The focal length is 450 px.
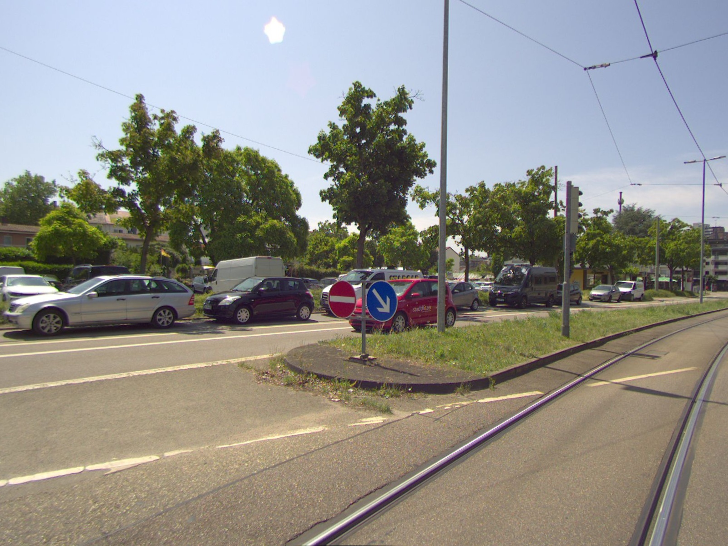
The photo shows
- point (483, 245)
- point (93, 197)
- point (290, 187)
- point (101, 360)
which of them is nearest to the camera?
point (101, 360)

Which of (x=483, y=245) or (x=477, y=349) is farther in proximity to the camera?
(x=483, y=245)

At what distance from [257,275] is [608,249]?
40.3 meters

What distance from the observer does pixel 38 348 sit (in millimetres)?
8698

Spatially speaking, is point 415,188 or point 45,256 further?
point 45,256

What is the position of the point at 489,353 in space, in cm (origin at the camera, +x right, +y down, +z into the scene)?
(223, 138, 805)

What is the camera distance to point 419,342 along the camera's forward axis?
28.2 feet

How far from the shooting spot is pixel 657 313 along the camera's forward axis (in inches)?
772

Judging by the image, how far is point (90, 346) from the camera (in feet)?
30.0

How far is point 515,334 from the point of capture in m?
10.3

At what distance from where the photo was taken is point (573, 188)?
10956 mm

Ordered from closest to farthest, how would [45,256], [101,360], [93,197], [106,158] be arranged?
[101,360], [93,197], [106,158], [45,256]

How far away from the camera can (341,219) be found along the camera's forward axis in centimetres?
2101

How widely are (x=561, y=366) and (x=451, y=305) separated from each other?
5938 millimetres

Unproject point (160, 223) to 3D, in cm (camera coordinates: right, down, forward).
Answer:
(-689, -160, 1495)

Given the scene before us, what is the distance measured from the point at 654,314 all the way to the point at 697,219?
62.4 feet

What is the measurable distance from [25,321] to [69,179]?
420cm

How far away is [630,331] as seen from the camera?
13765 mm

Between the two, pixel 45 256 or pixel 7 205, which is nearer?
pixel 45 256

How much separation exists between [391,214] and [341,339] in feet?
47.3

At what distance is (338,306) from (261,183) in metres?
36.9

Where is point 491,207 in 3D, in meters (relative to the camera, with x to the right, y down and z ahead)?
(7.26, -3.61, 25.86)

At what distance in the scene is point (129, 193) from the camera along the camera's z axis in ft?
46.5
